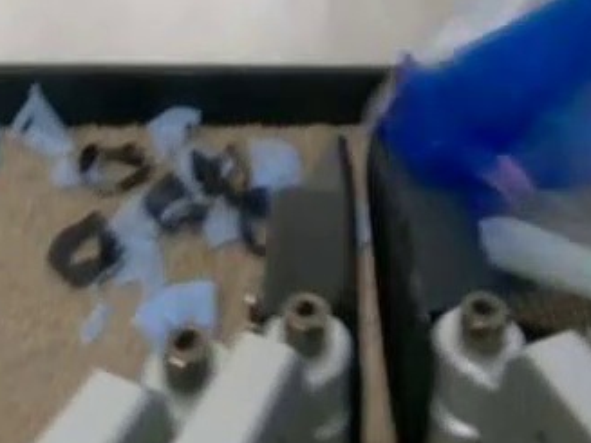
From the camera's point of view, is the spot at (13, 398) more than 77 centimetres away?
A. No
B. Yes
A
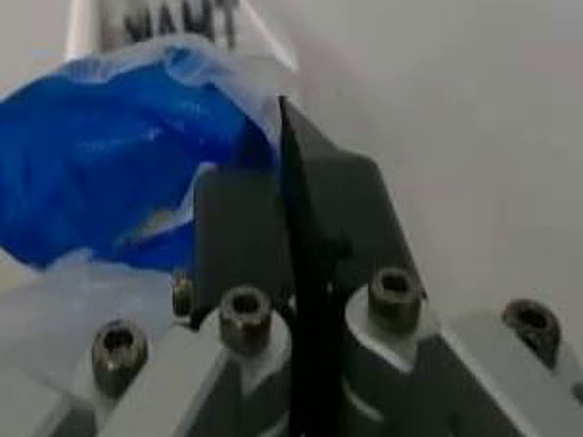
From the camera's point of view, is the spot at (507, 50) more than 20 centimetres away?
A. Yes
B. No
A
